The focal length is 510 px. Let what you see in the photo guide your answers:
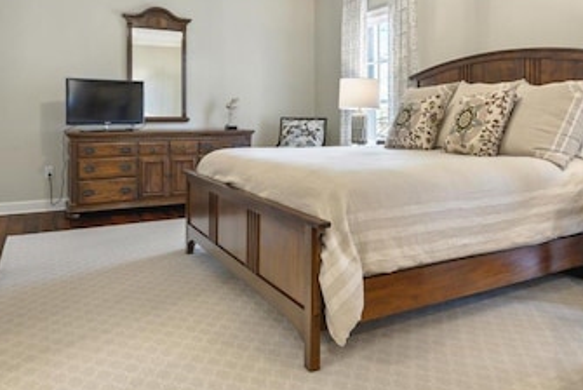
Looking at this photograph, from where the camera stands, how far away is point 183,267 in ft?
12.2

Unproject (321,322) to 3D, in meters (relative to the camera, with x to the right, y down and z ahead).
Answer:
(0.14, 0.53, 2.25)

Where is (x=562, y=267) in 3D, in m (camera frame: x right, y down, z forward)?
(1.60, 0.42, 2.87)

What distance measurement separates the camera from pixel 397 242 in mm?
2308

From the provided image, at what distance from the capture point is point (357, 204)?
221 centimetres

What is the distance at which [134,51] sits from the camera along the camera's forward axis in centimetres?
608

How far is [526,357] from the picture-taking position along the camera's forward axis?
2196mm

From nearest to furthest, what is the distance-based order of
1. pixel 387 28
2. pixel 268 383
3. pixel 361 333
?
pixel 268 383 → pixel 361 333 → pixel 387 28

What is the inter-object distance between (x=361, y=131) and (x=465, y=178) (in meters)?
2.76

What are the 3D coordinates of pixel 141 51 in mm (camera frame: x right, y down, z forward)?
(-1725, -1709, 6111)

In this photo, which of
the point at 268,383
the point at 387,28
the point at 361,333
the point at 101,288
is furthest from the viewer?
the point at 387,28

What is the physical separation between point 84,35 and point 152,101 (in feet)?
3.32

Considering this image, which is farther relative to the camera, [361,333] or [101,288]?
[101,288]

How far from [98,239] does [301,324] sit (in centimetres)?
290

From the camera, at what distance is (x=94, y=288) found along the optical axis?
3367 mm

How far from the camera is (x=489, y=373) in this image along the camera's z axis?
2089 millimetres

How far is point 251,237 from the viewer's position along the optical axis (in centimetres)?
281

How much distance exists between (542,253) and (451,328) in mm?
738

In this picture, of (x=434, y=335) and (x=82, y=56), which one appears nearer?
(x=434, y=335)

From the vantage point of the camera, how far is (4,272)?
3.75 metres

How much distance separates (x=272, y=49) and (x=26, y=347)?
500 centimetres

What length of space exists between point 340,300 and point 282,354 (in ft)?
1.39

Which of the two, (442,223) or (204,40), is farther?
(204,40)
